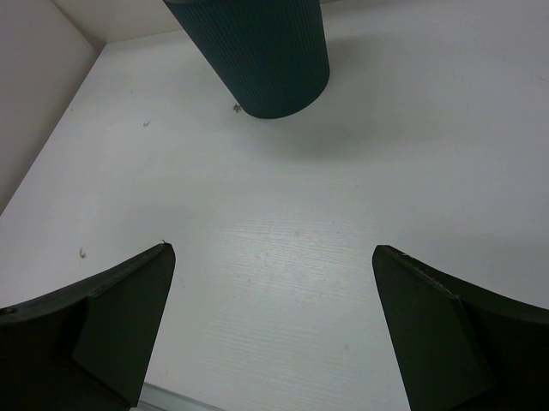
Q1. distance camera pixel (184,178)
Use metres.
A1. 0.551 m.

Q2. Compare the depth of pixel (285,223) and pixel (263,130). Which is farther?
A2. Pixel (263,130).

Q3. Is pixel (18,299) nearer to the point the photo was taken from than pixel (409,246)?
A3. Nope.

Q4. How much further from the lens than pixel (268,43) is pixel (425,39) in metres?
A4. 0.100 m.

Q5. Please estimate how far pixel (268,43) lies from pixel (263,130). Use metres.
A5. 0.148 m.

Q6. I want to know how far pixel (285,223) is from pixel (18,299). Use metres.
A6. 0.466 m.

